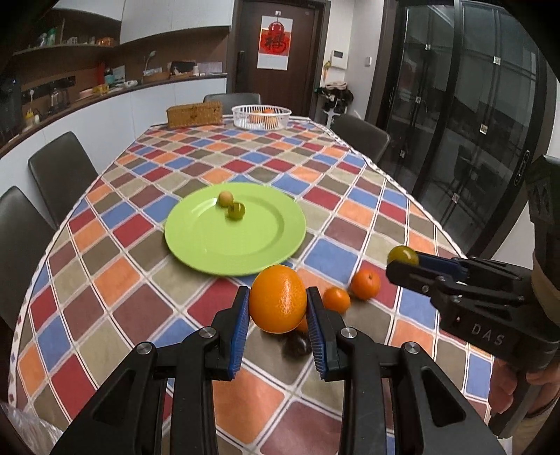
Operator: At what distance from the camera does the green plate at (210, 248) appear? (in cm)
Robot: 29.5cm
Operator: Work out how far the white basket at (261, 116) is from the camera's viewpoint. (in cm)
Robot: 73.8cm
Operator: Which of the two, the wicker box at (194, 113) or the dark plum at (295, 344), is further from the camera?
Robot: The wicker box
